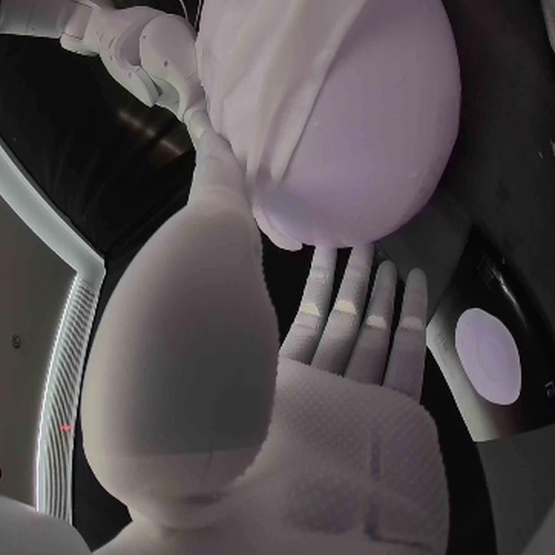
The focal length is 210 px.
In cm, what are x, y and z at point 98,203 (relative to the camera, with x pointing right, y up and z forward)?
(-110.0, 35.6, 96.0)

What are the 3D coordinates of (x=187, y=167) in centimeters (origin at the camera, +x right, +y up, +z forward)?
(-50.2, 49.3, 104.0)

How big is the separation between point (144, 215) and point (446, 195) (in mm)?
1402

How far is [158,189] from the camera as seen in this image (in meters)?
1.050

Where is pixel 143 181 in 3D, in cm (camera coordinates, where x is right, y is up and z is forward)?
(-76.7, 43.6, 99.0)

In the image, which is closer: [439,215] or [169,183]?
[439,215]

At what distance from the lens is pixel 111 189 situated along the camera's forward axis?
3.088ft

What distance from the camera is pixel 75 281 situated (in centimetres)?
93.7

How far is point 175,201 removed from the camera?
3.545 ft

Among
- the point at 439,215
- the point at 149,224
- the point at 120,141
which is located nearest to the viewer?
the point at 439,215

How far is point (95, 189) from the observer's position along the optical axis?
2.963ft

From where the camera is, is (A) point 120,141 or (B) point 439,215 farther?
(A) point 120,141

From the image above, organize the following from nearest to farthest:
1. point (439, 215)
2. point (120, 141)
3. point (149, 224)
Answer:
point (439, 215) < point (120, 141) < point (149, 224)

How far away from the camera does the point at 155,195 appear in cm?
106.5

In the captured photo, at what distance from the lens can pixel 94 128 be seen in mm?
705

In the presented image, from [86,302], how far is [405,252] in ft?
5.178

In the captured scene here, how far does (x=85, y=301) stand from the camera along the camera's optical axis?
98.1 centimetres

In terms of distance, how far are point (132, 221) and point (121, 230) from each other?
0.110 meters

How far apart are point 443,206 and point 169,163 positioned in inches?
47.60

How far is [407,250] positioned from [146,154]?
1.209 meters

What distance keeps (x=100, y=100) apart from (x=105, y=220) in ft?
2.034

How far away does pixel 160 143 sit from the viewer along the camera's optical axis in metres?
0.903

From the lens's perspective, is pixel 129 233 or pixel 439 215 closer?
pixel 439 215
